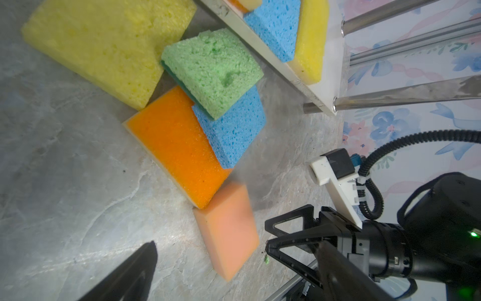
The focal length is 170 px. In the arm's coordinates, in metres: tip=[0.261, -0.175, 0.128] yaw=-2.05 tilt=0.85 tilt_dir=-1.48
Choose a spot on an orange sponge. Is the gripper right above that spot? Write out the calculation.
Orange sponge: pixel (166, 128)
Spot straight below the gripper: (157, 202)
Gap right in the image ≈ 0.002 m
Gap up in the image ≈ 0.072 m
Image right, in the arm's axes = (cos(yaw), sin(yaw)) = (cos(-2.05), sin(-2.05)) = (-0.461, -0.887)
Image up, in the arm's axes = (-sin(yaw), cos(yaw)) = (0.887, -0.461)
Move = gap right × image right + gap up × image up = 0.002 × (-0.461, -0.887) + 0.072 × (0.887, -0.461) = (0.063, -0.035) m
Goal = tip + move = (0.261, -0.175) + (0.063, -0.035) = (0.324, -0.210) m
Length of the move = √(0.063² + (-0.035)²) = 0.072 m
Lined up (within 0.02 m)? 0.072 ≥ 0.02, so no
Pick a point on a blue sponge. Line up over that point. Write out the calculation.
Blue sponge: pixel (231, 133)
Spot straight below the gripper: (157, 202)
Gap right in the image ≈ 0.072 m
Gap up in the image ≈ 0.069 m
Image right, in the arm's axes = (cos(yaw), sin(yaw)) = (cos(-2.05), sin(-2.05)) = (-0.461, -0.887)
Image up, in the arm's axes = (-sin(yaw), cos(yaw)) = (0.887, -0.461)
Move = gap right × image right + gap up × image up = 0.072 × (-0.461, -0.887) + 0.069 × (0.887, -0.461) = (0.028, -0.096) m
Goal = tip + move = (0.261, -0.175) + (0.028, -0.096) = (0.289, -0.271) m
Length of the move = √(0.028² + (-0.096)²) = 0.100 m
Lined up to begin with (within 0.02 m)? 0.100 ≥ 0.02, so no
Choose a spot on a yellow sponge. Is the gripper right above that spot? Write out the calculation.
Yellow sponge: pixel (107, 39)
Spot straight below the gripper: (157, 202)
Gap right in the image ≈ -0.041 m
Gap up in the image ≈ 0.132 m
Image right, in the arm's axes = (cos(yaw), sin(yaw)) = (cos(-2.05), sin(-2.05)) = (-0.461, -0.887)
Image up, in the arm's axes = (-sin(yaw), cos(yaw)) = (0.887, -0.461)
Move = gap right × image right + gap up × image up = -0.041 × (-0.461, -0.887) + 0.132 × (0.887, -0.461) = (0.136, -0.024) m
Goal = tip + move = (0.261, -0.175) + (0.136, -0.024) = (0.397, -0.199) m
Length of the move = √(0.136² + (-0.024)²) = 0.138 m
Lined up (within 0.02 m)? 0.138 ≥ 0.02, so no
